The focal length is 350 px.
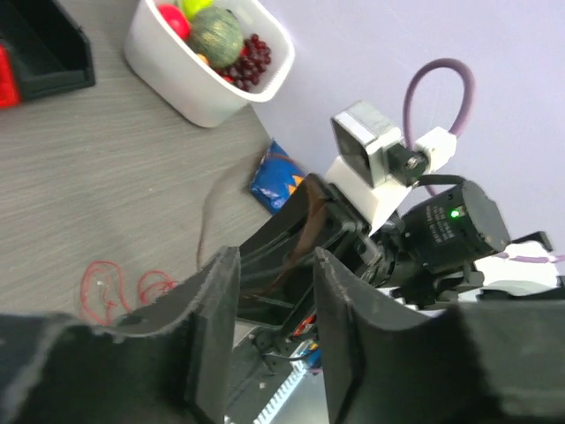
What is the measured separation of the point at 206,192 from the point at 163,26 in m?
0.276

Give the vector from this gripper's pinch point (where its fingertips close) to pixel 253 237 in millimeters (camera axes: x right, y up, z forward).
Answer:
(-17, 2, 86)

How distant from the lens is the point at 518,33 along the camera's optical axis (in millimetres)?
586

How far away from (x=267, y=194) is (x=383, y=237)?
0.464 m

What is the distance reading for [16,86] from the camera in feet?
1.430

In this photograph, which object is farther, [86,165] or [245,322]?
[86,165]

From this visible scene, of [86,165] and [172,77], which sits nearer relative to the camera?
[86,165]

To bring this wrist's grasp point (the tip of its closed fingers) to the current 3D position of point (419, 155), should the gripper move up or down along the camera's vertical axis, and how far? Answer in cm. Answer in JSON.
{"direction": "up", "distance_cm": 5.2}

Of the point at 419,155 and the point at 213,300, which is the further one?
the point at 419,155

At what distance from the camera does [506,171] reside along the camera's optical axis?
658 mm

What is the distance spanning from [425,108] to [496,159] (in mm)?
169

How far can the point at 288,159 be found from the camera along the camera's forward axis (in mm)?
807

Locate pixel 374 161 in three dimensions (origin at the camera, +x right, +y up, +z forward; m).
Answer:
(0.053, 0.030, 0.200)

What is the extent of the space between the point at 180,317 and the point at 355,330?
0.125 feet

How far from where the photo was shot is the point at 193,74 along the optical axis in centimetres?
58.0

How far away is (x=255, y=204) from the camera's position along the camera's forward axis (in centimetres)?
72.4

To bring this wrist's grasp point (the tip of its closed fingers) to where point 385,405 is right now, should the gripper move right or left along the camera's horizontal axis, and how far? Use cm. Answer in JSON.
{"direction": "right", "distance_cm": 2.2}

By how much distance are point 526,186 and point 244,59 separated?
621 mm

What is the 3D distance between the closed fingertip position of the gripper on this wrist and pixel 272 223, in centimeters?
8.8

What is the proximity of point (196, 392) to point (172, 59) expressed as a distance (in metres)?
0.598

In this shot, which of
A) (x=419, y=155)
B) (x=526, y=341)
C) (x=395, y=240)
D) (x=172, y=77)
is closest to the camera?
(x=526, y=341)

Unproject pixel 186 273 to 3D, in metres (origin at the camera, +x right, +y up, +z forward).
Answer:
(-0.154, -0.094, 0.550)

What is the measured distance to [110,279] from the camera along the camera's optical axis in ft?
1.530

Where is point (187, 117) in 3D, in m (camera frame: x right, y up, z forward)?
(-0.186, 0.186, 0.671)

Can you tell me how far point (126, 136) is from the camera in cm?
57.3

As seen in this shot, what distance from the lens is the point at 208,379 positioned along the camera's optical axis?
0.095 meters

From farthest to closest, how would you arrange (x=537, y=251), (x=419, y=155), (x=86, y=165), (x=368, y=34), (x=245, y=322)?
(x=368, y=34) → (x=86, y=165) → (x=537, y=251) → (x=245, y=322) → (x=419, y=155)
